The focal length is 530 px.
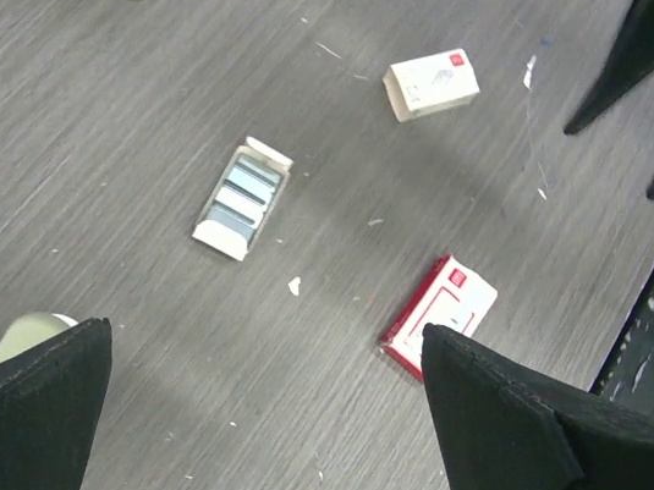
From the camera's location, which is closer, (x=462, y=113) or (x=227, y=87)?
(x=227, y=87)

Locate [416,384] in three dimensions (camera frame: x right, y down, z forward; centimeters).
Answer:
(5.2, 8.2, 31.3)

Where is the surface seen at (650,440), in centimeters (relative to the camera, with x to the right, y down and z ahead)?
(3.8, 2.3, 6.5)

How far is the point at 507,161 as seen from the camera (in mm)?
366

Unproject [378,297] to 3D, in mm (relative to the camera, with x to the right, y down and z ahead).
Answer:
(30, 31, 316)

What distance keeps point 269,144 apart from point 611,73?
17.3 centimetres

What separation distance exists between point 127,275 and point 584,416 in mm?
241

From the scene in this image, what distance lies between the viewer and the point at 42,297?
25.7 cm

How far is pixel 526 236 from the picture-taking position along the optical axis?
1.176 feet

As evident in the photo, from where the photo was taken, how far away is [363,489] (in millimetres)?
289

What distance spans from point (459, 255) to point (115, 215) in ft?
0.68

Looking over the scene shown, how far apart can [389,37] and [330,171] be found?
105 millimetres

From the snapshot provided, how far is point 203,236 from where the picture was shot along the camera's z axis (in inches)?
10.88

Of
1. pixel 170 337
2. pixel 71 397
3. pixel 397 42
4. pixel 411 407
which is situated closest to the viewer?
pixel 71 397

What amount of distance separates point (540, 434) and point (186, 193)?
24.4cm

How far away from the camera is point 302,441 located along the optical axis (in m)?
0.28

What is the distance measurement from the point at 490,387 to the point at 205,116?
0.815 feet

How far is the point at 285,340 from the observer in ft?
0.96

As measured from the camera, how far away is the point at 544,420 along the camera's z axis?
0.275ft

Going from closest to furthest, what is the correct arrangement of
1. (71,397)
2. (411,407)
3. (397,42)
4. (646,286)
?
(71,397)
(411,407)
(397,42)
(646,286)

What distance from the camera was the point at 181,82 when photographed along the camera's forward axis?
30.5cm

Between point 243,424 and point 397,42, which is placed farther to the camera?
point 397,42

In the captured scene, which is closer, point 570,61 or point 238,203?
point 238,203
